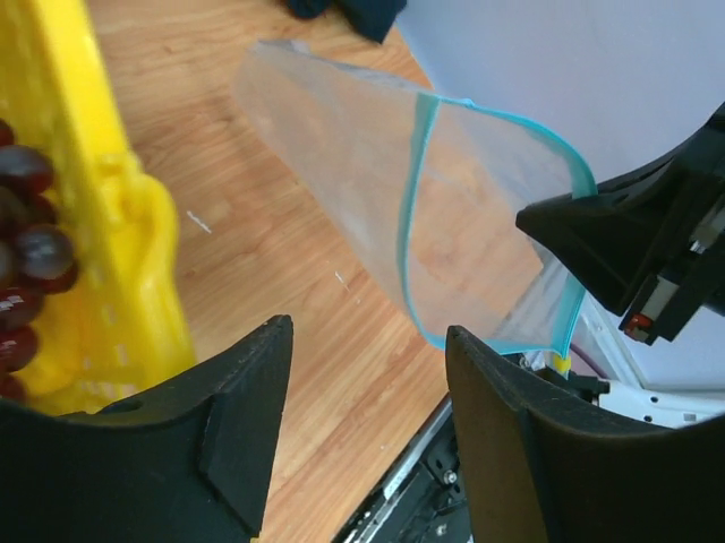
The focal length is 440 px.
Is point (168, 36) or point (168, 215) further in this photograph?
point (168, 36)

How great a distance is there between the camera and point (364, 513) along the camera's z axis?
412 millimetres

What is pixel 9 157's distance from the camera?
0.165 m

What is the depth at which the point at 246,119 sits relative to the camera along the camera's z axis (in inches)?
17.05

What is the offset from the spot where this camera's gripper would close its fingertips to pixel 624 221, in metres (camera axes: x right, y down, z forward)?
(0.119, -0.044, 0.054)

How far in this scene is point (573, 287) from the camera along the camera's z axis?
261 millimetres

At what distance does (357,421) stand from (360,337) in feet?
0.267

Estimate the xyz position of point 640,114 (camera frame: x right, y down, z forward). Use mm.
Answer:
(321, -191, 518)

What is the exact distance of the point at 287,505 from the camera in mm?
375

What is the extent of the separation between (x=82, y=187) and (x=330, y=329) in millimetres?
305

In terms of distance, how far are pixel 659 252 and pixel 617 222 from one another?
0.089 feet

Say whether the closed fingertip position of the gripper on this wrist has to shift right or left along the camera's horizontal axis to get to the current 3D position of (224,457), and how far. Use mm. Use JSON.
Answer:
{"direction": "left", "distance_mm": 27}

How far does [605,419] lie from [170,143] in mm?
407

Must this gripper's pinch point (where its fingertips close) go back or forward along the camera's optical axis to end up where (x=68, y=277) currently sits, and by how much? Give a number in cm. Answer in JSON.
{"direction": "forward", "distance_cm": 2.0}

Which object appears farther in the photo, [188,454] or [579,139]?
[579,139]

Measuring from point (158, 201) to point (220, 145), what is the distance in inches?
11.97

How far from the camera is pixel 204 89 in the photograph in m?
0.416

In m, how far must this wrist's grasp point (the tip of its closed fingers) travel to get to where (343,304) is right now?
0.300

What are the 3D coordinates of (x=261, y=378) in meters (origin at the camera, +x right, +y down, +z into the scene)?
(-0.027, 0.025, 0.109)

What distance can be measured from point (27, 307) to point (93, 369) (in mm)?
49

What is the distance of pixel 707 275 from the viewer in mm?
166

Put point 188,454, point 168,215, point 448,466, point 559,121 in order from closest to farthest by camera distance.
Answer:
point 188,454 < point 168,215 < point 448,466 < point 559,121

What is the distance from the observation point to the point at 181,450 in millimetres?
65

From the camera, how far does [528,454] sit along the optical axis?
0.232ft

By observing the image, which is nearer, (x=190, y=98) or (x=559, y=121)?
(x=190, y=98)

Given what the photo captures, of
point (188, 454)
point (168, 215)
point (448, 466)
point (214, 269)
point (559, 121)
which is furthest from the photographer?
point (559, 121)

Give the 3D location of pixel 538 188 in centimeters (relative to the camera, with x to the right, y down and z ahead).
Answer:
(9.7, -5.0, 25.4)
